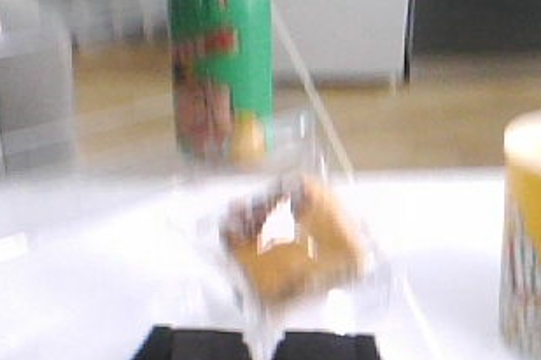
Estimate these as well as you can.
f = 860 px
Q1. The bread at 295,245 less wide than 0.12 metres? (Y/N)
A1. Y

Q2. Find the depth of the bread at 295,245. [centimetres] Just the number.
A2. 53.2

